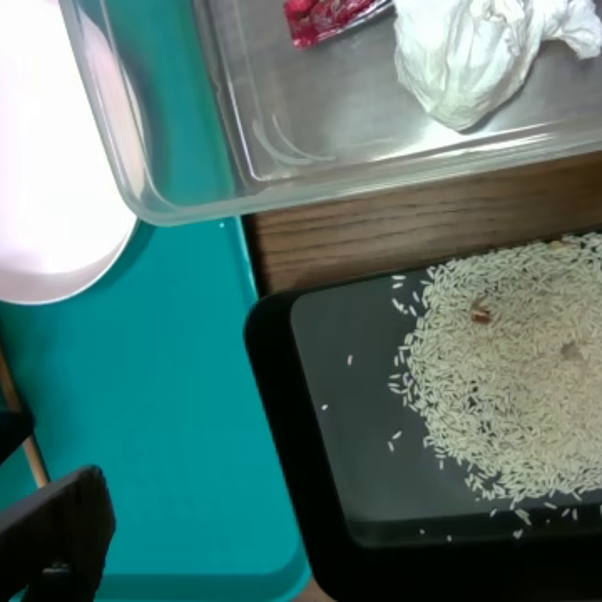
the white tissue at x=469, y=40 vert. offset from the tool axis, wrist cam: Up by 0.075 m
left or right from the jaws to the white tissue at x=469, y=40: Right
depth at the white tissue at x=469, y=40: 0.215 m
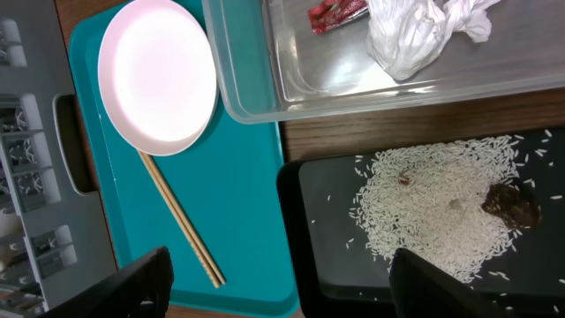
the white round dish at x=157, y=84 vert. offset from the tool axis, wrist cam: Up by 0.004 m
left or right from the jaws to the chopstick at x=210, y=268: Left
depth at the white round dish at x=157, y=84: 0.369 m
